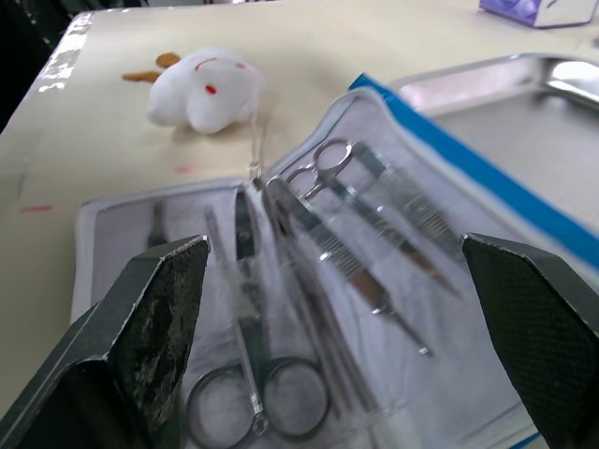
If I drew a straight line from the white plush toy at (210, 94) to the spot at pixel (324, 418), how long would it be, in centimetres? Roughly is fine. Approximately 21 centimetres.
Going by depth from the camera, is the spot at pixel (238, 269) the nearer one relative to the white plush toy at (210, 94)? Yes.
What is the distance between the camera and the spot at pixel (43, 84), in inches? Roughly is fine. Approximately 14 inches.
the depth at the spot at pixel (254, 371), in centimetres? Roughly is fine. Approximately 13 centimetres.
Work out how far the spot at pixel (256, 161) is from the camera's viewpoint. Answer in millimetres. Approximately 255 millimetres.
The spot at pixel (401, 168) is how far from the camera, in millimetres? Approximately 159 millimetres.
